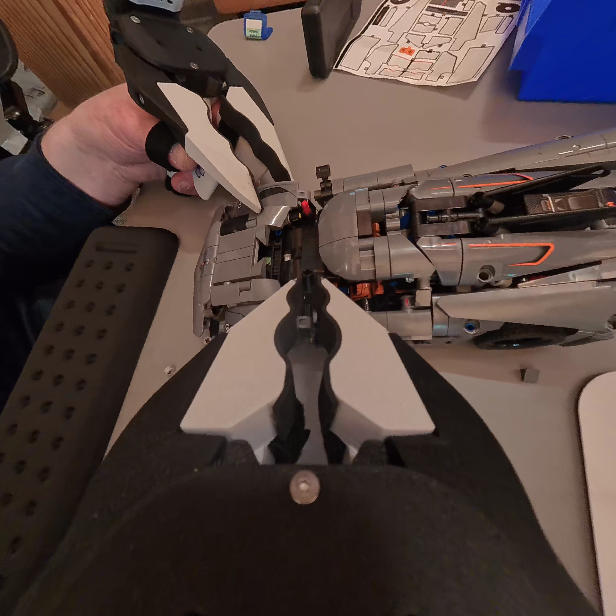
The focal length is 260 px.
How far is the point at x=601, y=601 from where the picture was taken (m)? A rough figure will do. 0.13 m
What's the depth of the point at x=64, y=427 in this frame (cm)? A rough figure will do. 20 cm
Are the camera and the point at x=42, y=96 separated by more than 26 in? yep
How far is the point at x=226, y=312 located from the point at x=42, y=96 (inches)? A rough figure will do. 92 in
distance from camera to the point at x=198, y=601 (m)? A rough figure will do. 0.04 m
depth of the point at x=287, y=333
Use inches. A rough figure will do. 4 in
